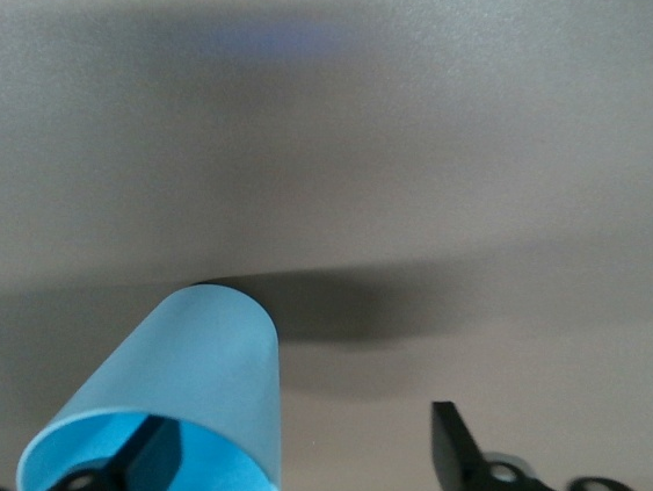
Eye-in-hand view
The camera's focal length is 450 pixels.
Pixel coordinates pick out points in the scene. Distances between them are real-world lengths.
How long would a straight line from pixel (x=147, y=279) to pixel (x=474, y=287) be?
roughly 145 mm
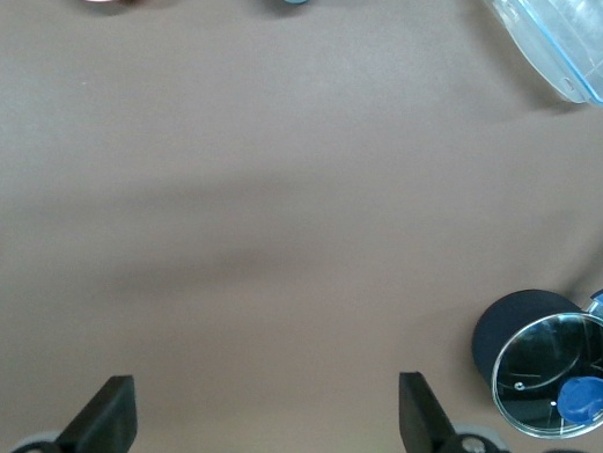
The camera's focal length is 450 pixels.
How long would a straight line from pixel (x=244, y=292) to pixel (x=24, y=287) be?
roughly 306 mm
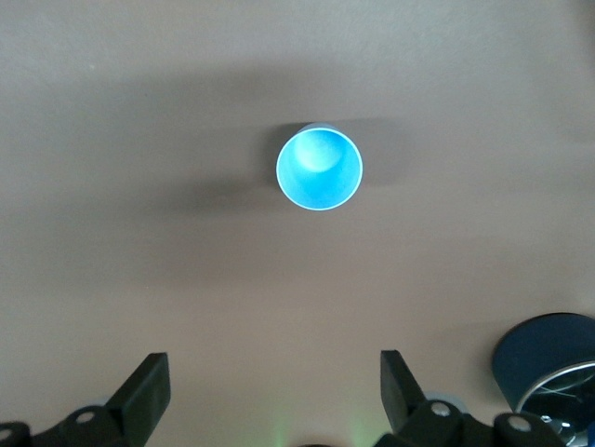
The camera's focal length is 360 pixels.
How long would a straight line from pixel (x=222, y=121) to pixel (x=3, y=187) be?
roughly 289 mm
